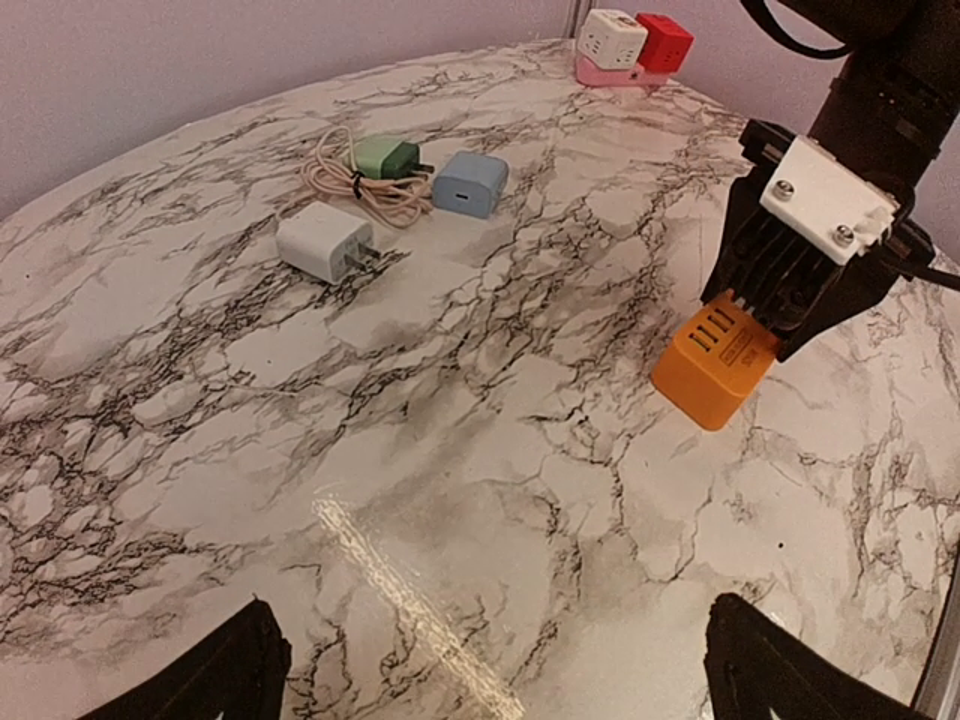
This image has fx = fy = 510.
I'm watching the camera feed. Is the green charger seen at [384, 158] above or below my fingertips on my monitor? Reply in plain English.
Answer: The green charger seen at [384, 158] appears above the fingertips in the photo.
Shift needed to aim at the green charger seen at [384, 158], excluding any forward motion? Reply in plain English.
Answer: 74 mm left and 85 mm up to line up with the green charger seen at [384, 158].
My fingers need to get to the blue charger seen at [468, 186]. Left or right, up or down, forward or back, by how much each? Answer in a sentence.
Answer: The blue charger seen at [468, 186] is 15 mm left, 64 mm up and 278 mm forward.
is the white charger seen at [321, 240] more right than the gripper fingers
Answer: No.
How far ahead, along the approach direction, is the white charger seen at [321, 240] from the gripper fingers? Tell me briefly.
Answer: Approximately 208 mm.
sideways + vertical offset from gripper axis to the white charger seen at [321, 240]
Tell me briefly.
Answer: Go 95 mm left and 42 mm up.
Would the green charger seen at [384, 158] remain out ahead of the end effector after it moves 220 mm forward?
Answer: Yes.
